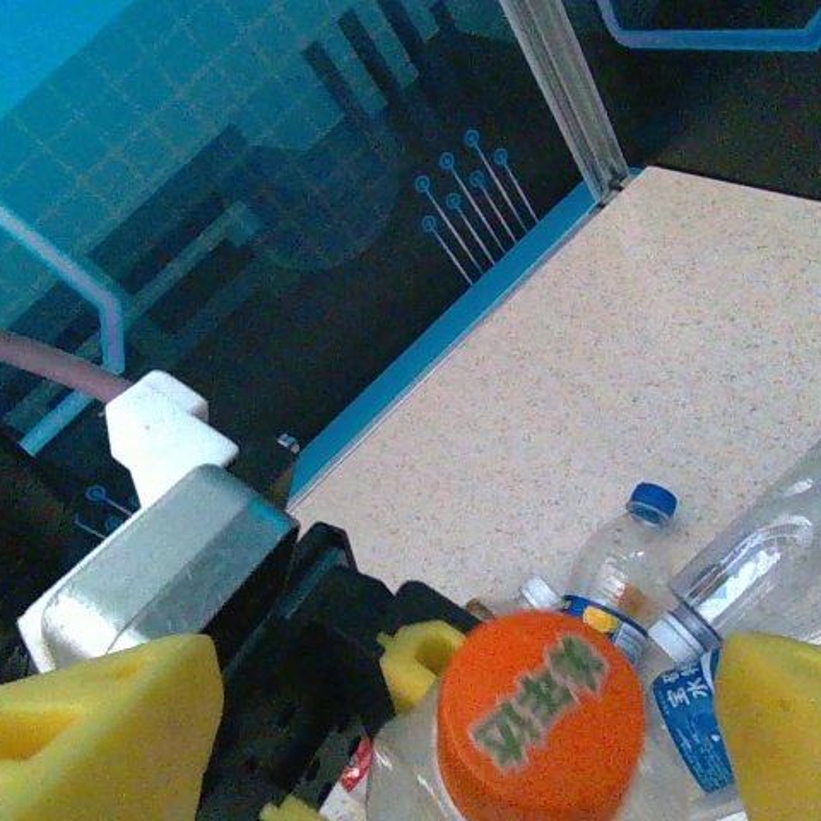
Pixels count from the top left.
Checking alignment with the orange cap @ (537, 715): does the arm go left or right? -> Relative to my fingers, the orange cap @ (537, 715) is on my right.
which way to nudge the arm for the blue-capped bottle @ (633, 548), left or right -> To center on the blue-capped bottle @ (633, 548), the arm must translate right.
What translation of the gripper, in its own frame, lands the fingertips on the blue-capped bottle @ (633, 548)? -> Using the gripper's own axes, the move from the fingertips to the blue-capped bottle @ (633, 548) is 11.3 cm to the right, 19.7 cm down and 28.6 cm forward.
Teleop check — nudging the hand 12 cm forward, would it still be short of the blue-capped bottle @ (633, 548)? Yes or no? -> Yes.
